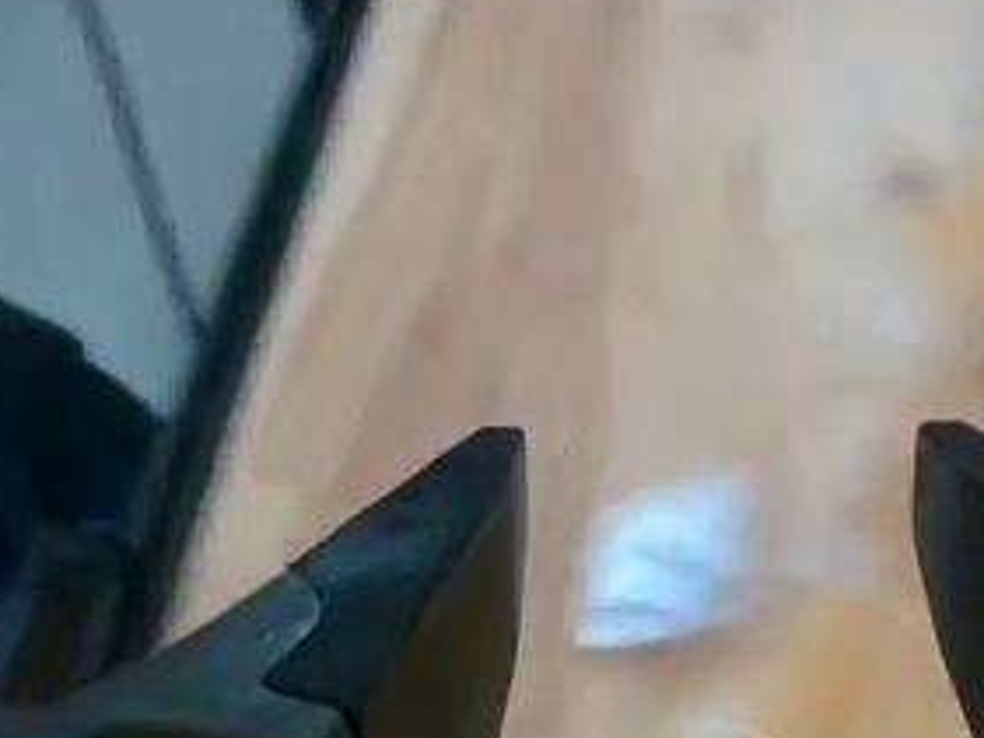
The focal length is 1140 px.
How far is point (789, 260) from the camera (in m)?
0.33
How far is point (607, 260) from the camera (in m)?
0.33
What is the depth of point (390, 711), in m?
0.07
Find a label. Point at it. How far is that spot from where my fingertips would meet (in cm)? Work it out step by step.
Where the fingertips would meet: at (724, 497), depth ≈ 10.9 cm
Label: at (656, 557), depth ≈ 27.4 cm
Ahead = object depth - fingertip depth = 27.4 - 10.9 = 16.5 cm
Right of the fingertips ≈ 0.0 cm
Down from the fingertips ≈ 4.3 cm
Straight-line distance = √(ahead² + right² + down²) = √(16.5² + 0.0² + 4.3²) = 17.1 cm
